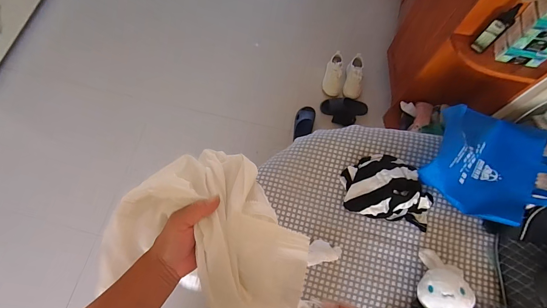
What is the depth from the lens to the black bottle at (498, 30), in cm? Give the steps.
Edges: (473, 50), (521, 3)
Physical size across the view ≈ 24.5 cm
Size in the image = √((521 − 473)² + (50 − 3)²) = 67 px
Focal length ≈ 280 px
Depth = focal length × physical size ÷ size in the image = 280 × 24.5 ÷ 67 = 102.4 cm
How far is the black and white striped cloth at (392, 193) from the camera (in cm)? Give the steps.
Edges: (340, 176), (433, 200)
Physical size across the view ≈ 36.8 cm
Size in the image = √((433 − 340)² + (200 − 176)²) = 96 px
Depth = focal length × physical size ÷ size in the image = 280 × 36.8 ÷ 96 = 107.3 cm
